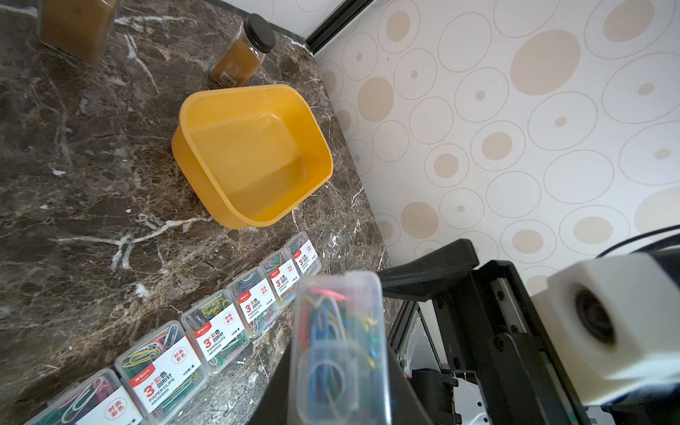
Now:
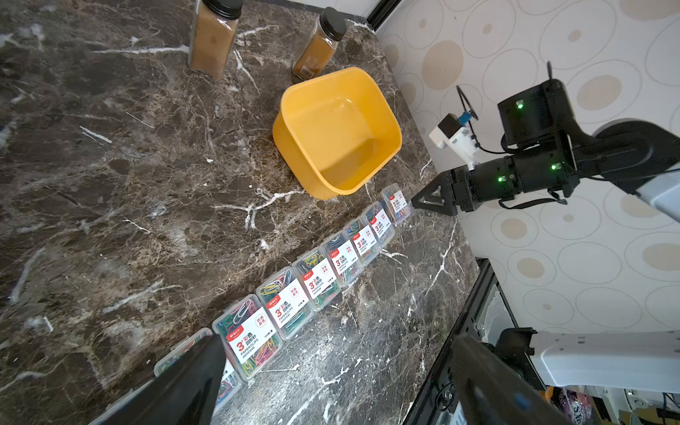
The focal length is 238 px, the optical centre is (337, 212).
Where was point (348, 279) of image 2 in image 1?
[261, 327]
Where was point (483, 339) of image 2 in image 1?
[406, 370]
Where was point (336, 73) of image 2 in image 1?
[262, 88]
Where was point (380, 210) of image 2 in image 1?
[307, 242]
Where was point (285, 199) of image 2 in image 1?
[182, 228]
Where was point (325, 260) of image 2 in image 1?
[231, 307]
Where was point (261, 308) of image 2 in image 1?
[120, 389]
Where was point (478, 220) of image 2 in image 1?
[404, 248]
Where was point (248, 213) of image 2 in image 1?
[119, 247]
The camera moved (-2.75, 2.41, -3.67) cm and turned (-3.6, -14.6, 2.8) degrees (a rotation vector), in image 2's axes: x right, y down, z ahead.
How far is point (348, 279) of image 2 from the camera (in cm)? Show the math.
Same point in image 1: (261, 327)
Lens distortion: small, but non-square pixels can throw off triangulation
Depth by eye ≈ 36.2 cm
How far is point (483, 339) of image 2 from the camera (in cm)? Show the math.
Same point in image 1: (406, 370)
Lens distortion: small, but non-square pixels can throw off triangulation
Depth by eye ≈ 57.6 cm
